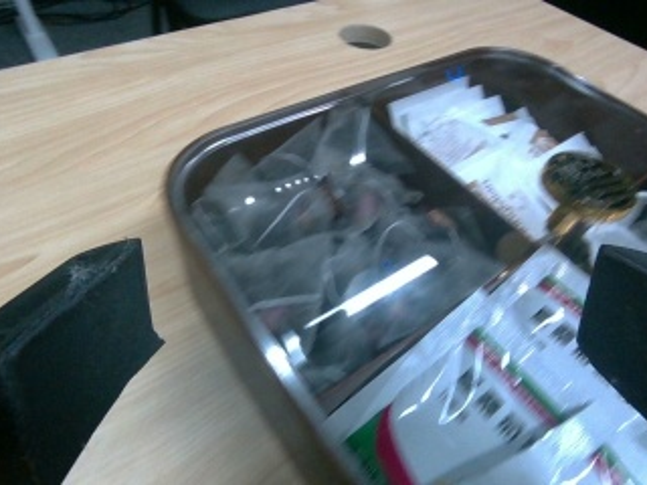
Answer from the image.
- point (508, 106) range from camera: 29.9 cm
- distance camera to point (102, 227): 24.3 cm
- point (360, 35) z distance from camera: 43.1 cm
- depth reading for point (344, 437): 15.2 cm
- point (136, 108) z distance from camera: 31.5 cm
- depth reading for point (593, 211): 15.0 cm
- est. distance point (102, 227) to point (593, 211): 23.5 cm
